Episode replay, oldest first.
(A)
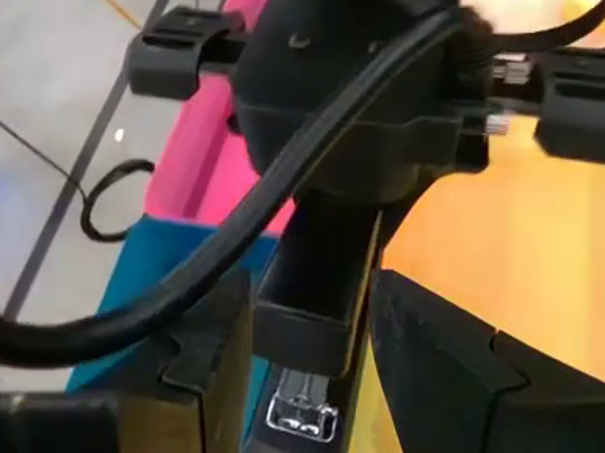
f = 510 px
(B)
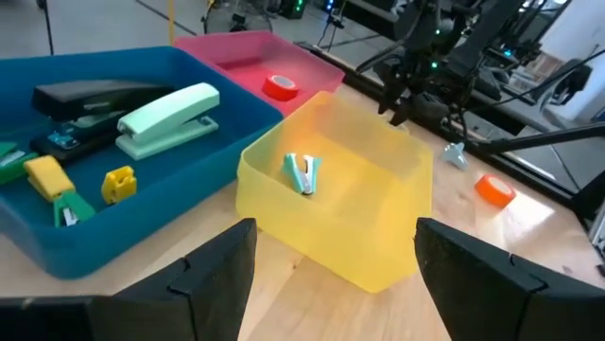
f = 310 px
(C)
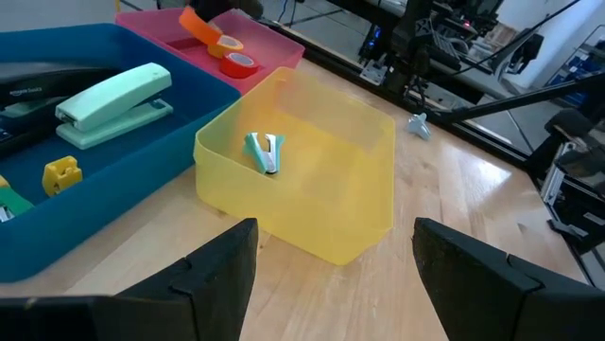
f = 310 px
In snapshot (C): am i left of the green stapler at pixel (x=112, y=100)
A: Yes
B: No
B: No
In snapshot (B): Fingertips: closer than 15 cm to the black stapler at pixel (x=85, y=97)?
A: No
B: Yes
A: No
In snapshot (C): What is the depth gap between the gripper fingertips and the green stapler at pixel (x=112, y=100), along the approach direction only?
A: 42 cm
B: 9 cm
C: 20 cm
C: 20 cm
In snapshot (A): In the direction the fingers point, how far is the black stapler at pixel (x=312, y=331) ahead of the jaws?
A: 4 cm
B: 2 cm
B: 2 cm
